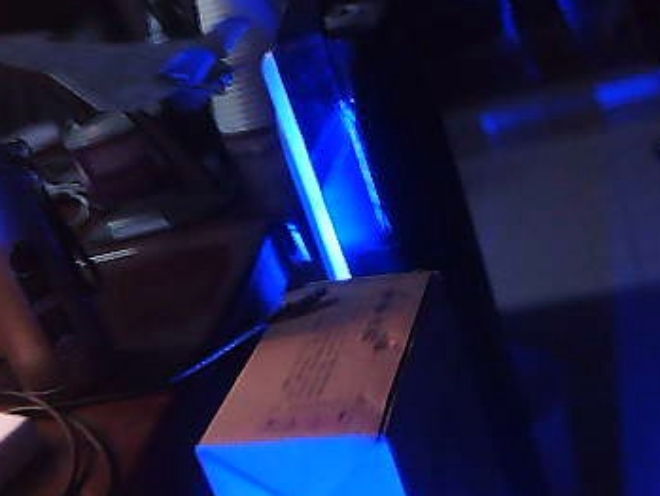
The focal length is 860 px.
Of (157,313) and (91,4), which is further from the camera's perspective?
(91,4)

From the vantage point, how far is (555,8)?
119.66 inches

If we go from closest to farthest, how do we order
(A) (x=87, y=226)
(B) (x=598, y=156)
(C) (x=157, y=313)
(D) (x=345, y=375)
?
(D) (x=345, y=375), (C) (x=157, y=313), (A) (x=87, y=226), (B) (x=598, y=156)

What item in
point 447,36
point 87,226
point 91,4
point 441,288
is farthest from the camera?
point 447,36

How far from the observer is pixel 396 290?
56.8 centimetres

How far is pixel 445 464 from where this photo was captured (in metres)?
0.520

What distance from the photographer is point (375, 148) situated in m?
0.815

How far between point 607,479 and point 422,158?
87.3 centimetres

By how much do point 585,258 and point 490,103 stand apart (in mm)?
1267

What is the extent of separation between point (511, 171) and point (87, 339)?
2265 millimetres

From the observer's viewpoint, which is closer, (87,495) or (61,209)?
(87,495)

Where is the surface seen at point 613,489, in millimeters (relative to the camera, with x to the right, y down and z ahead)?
(461, 392, 1452)

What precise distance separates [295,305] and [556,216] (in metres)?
1.896

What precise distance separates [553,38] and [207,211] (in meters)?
2.470

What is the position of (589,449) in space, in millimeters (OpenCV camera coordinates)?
(452, 351, 1551)

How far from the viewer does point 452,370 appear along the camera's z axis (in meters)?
0.566

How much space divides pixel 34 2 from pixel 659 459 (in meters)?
1.648

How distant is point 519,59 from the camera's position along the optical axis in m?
3.155

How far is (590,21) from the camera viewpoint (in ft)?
9.973

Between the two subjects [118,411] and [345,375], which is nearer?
[345,375]

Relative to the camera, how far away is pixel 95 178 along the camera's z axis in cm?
99.5

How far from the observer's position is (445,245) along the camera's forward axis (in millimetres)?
875

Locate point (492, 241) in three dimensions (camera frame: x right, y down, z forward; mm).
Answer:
(444, -19, 2374)
